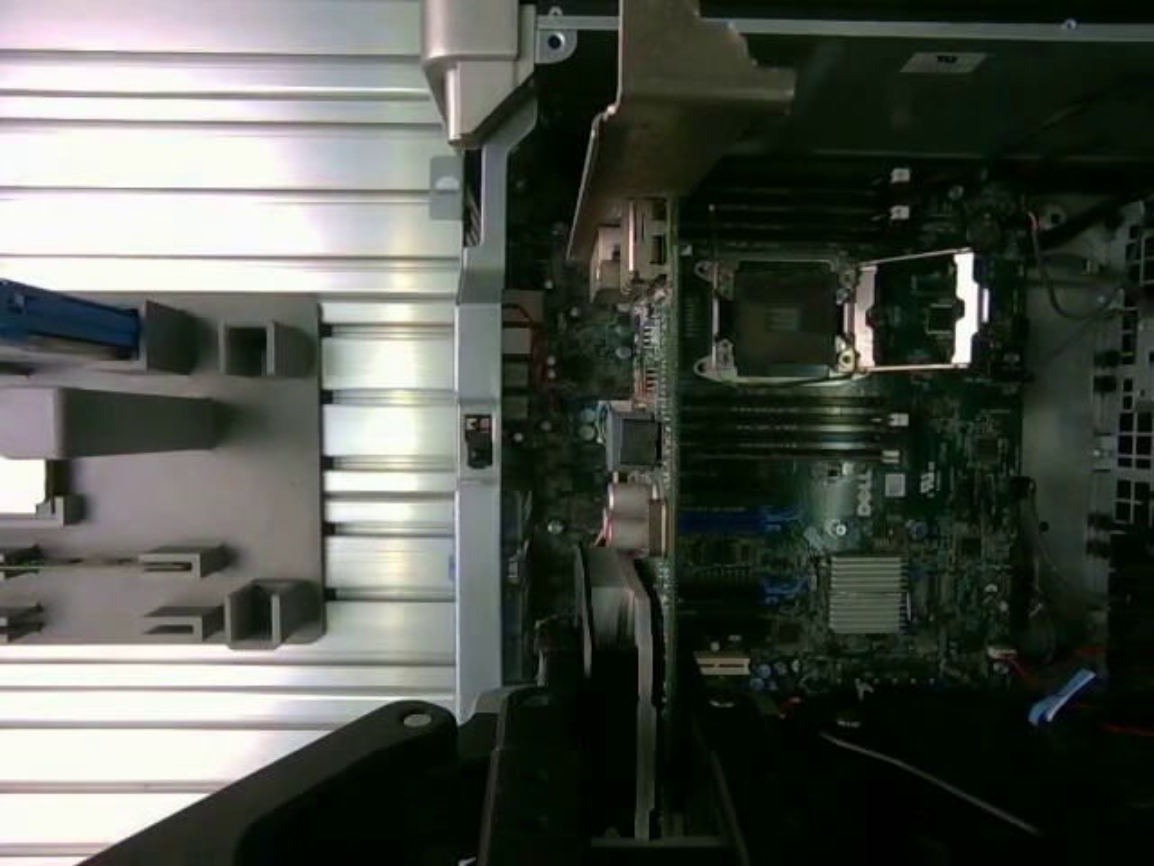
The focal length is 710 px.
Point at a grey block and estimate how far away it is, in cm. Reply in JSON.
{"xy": [45, 423], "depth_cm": 27.9}
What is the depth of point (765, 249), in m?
0.40
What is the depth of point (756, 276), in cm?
40.4
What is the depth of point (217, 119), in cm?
41.8
